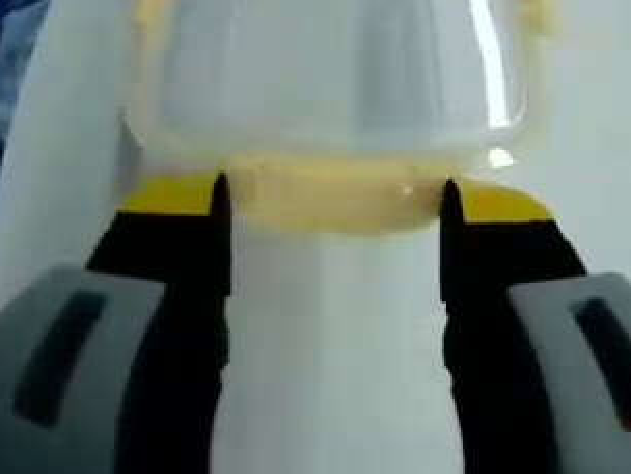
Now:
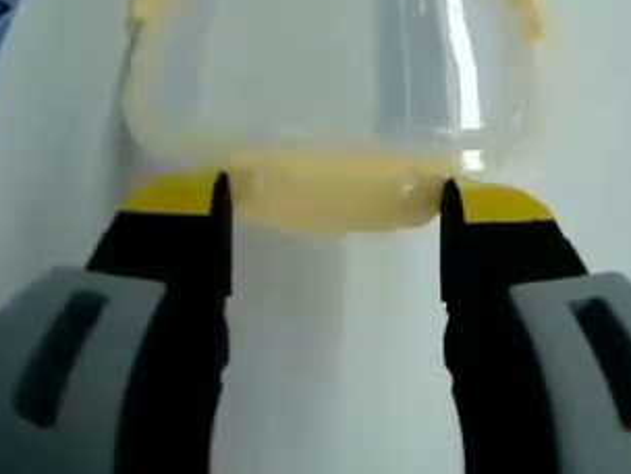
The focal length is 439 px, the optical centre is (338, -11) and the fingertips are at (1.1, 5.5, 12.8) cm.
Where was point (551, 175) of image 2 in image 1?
[551, 173]
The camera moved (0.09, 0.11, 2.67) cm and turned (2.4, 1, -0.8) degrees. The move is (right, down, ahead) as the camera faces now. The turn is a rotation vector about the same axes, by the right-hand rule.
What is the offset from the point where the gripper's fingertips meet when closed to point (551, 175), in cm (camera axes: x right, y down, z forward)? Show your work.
Same point in image 1: (551, 173)
Lens distortion: too large to triangulate
Depth by eye: about 19.1 cm
Right of the camera: about 10.9 cm
Down from the camera: about 9.5 cm
From the fingertips = (right, down, depth) - fingertips = (10.9, 9.5, 19.1) - (1.1, 5.5, 12.8) = (9.8, 4.0, 6.3) cm
Between the fingers? no
